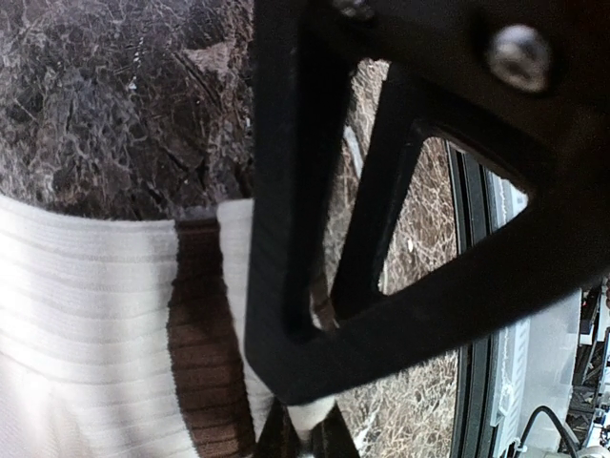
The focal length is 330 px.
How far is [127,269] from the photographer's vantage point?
7.3 cm

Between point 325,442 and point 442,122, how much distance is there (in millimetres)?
80

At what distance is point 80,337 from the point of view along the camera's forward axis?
0.063 meters

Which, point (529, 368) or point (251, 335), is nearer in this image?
point (251, 335)

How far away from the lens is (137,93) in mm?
78

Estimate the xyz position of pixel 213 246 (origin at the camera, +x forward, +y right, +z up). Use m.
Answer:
(0.087, -0.023, -0.004)

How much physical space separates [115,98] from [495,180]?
0.217 m

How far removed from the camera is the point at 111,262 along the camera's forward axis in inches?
2.78

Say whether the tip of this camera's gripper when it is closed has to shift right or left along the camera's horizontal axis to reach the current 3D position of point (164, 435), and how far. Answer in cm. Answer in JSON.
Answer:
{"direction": "left", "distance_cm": 3.9}

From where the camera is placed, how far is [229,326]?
0.286 feet

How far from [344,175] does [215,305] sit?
6.5 centimetres

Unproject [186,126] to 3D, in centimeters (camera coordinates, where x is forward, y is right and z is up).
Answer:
(8.6, -3.1, 2.9)

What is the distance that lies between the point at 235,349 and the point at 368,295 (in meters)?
0.040

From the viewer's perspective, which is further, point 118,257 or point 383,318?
point 118,257

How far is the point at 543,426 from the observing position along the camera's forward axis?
31.5 centimetres

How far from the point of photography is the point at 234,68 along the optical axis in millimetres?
95

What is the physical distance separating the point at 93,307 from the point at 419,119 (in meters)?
0.092

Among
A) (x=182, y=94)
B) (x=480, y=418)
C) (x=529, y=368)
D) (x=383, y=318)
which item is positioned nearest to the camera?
(x=383, y=318)

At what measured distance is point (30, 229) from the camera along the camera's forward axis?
0.197ft

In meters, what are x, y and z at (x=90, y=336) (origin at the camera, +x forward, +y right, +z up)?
(0.065, -0.050, -0.025)

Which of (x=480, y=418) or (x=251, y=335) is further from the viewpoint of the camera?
(x=480, y=418)

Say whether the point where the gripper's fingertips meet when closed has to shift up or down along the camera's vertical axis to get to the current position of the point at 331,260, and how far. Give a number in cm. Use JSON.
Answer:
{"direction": "up", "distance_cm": 4.4}

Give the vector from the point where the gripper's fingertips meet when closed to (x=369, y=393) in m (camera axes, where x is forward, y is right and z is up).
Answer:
(0.028, 0.027, -0.012)

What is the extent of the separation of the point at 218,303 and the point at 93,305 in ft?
0.110

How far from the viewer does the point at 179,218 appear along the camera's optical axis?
8.4 centimetres

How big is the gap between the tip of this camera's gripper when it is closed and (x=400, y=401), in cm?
6.4

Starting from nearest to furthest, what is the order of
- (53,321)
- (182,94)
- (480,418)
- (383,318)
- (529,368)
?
(383,318) → (53,321) → (182,94) → (480,418) → (529,368)
